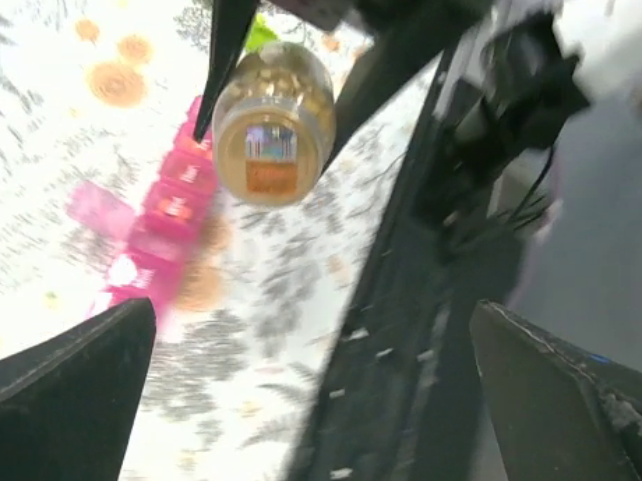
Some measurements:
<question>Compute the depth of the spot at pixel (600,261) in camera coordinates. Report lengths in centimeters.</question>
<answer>54.4cm</answer>
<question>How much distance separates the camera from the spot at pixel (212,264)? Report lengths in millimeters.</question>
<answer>386mm</answer>
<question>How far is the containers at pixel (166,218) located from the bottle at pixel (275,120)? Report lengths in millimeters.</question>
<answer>196mm</answer>
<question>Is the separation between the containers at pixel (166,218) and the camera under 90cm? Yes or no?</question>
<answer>yes</answer>
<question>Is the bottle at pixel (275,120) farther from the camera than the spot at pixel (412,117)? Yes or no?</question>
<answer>no</answer>
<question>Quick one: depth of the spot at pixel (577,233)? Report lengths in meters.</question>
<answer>0.549m</answer>
